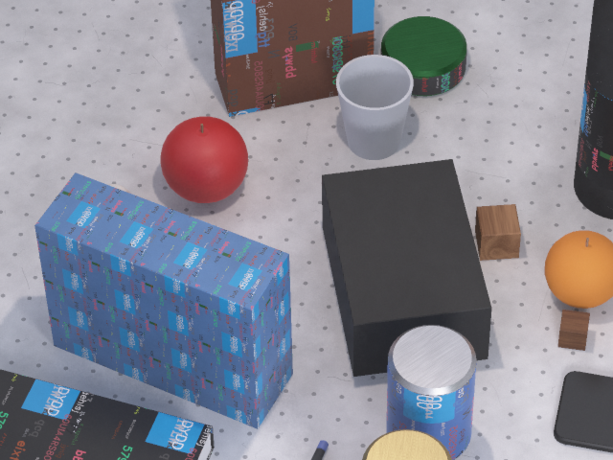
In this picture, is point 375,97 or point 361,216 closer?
point 361,216

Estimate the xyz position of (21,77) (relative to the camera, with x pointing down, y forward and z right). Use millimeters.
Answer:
(-153, 2282, -285)

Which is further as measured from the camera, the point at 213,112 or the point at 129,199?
the point at 213,112

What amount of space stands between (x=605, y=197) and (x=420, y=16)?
0.946 ft

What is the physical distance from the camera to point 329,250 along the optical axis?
210.1 centimetres

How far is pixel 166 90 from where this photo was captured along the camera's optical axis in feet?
7.437

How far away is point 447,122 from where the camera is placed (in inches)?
87.92

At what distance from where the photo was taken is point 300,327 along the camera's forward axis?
6.791 ft

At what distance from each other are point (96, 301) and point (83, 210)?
0.276 feet

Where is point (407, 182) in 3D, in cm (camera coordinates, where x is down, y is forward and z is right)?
(-4.3, 208.2, 9.2)

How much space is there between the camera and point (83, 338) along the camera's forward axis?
2.026 metres

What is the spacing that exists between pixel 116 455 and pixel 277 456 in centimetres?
14.1

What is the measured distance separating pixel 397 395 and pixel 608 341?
0.246 meters

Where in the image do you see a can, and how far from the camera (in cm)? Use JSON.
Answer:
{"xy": [432, 385], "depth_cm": 188.8}

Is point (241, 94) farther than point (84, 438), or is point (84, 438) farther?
point (241, 94)

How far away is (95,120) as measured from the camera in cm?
224.2

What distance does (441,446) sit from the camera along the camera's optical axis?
6.063 ft

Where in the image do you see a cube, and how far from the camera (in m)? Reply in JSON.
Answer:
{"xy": [497, 232], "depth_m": 2.092}

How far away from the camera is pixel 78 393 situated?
6.510ft
